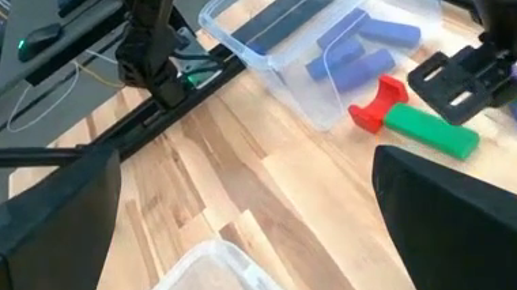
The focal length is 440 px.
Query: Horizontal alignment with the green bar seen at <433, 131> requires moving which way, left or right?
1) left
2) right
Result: 2) right
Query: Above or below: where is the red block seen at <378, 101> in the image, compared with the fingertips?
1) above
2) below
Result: 1) above
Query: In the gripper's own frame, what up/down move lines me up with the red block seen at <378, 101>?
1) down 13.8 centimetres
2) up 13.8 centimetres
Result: 1) down 13.8 centimetres
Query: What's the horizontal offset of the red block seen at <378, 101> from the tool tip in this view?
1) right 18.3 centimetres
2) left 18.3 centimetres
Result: 1) right 18.3 centimetres
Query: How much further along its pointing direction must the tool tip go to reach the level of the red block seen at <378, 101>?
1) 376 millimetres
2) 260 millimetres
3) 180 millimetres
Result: 1) 376 millimetres
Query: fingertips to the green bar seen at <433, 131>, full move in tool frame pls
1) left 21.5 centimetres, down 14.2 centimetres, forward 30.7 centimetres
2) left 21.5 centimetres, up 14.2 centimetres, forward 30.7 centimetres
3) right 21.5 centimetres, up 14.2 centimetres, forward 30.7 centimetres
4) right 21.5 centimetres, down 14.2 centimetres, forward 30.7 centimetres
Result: 4) right 21.5 centimetres, down 14.2 centimetres, forward 30.7 centimetres
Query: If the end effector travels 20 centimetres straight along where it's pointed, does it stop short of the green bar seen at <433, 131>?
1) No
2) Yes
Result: 2) Yes
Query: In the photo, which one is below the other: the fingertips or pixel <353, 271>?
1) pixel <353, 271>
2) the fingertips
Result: 1) pixel <353, 271>
